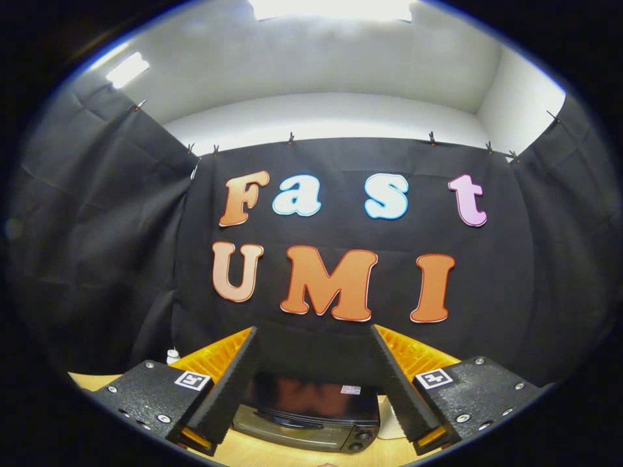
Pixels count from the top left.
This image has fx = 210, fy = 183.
Q: When you look at this picture and think about how far things are from the camera, which would you say is nearer, the small pale sticker near (350, 390) or the small square black-and-white marker tag near (193, 380)? Answer in a sentence.
A: That would be the small square black-and-white marker tag.
Q: I'd like the distance from the camera to the surface at (293, 237). Tell me briefly.
A: Looks like 82.8 cm.
Q: The surface at (215, 296) — depth? Tell me briefly.
A: Estimated at 82.7 cm.
Q: The surface at (453, 132) or the surface at (208, 198): which one is farther away from the camera? Tell me briefly.
A: The surface at (453, 132), I'd say.
Q: Distance of the surface at (453, 132) relative to the small square black-and-white marker tag near (193, 380)? Tell me briefly.
A: 255.3 cm
Q: Nearer to camera: the surface at (458, 198), or the surface at (466, 304)? Tell me briefly.
A: The surface at (466, 304).
Q: Range to the surface at (207, 249)? Tell me briefly.
A: Maybe 91.8 cm.
